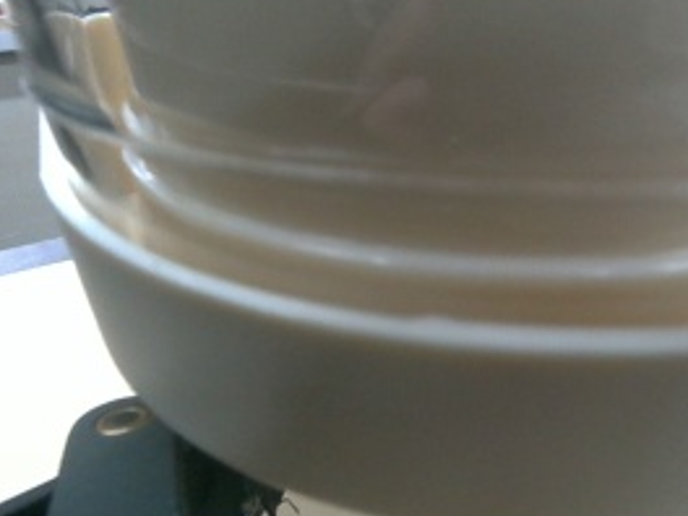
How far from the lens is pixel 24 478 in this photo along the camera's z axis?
29.1 cm

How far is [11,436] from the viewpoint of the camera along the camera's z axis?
1.062ft

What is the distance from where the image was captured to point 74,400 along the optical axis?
34.6 cm

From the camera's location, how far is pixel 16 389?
366 millimetres

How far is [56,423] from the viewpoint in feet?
1.076

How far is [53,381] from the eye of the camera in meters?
0.367

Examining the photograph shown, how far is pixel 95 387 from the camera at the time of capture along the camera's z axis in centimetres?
35.4

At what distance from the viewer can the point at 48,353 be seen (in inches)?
15.72

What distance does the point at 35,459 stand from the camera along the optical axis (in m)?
0.302
